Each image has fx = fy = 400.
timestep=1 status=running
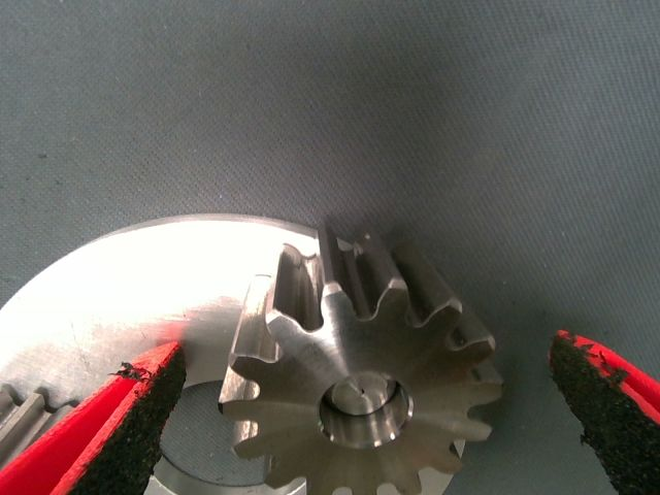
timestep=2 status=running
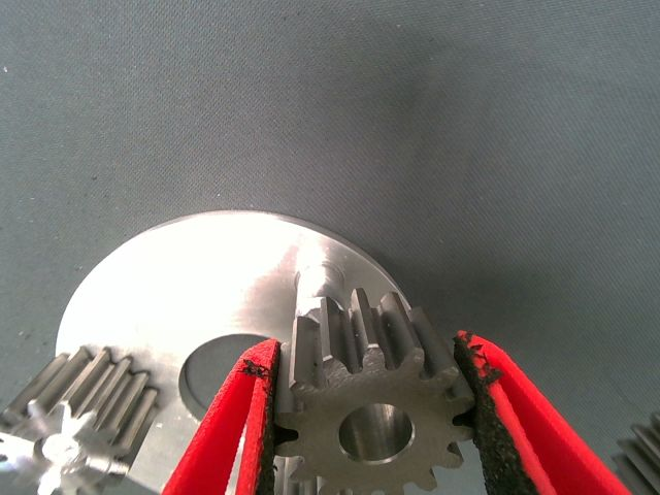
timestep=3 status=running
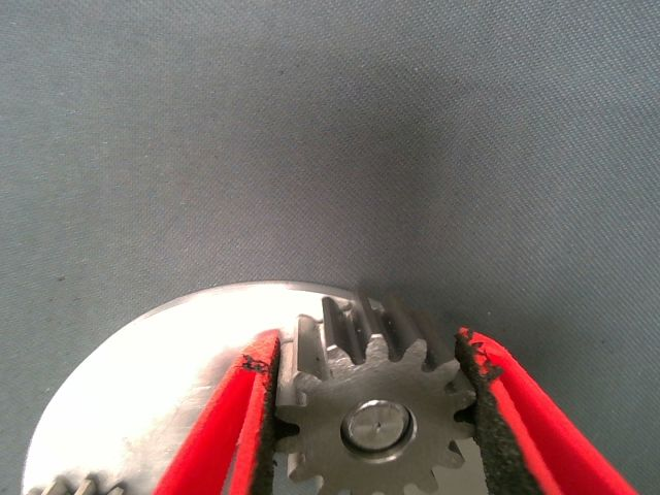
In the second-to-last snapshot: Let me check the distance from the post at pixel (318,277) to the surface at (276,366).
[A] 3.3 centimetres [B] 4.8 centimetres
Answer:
[B]
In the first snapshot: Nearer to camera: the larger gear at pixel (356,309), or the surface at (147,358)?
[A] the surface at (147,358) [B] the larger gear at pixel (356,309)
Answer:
[B]
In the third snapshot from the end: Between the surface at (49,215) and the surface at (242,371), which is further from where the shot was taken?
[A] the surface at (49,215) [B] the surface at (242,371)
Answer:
[A]
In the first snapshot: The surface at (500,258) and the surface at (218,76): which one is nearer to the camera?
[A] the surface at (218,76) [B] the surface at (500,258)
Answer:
[A]
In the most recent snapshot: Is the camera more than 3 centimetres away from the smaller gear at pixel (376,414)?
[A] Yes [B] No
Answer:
[A]
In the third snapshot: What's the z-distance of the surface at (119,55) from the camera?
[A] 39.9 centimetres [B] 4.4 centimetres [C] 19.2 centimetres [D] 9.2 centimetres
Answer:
[D]
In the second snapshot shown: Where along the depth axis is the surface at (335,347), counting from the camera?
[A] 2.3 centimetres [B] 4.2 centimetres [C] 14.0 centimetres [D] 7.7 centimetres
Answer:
[D]
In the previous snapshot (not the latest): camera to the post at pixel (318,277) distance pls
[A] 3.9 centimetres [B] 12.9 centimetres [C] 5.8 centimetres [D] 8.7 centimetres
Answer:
[B]
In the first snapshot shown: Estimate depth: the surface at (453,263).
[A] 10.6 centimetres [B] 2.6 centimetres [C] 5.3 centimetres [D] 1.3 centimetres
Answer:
[A]
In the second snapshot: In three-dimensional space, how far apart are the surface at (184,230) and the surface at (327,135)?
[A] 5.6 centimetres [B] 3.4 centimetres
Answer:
[A]
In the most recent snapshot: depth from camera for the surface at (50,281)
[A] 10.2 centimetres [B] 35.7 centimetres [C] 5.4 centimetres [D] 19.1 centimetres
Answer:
[A]
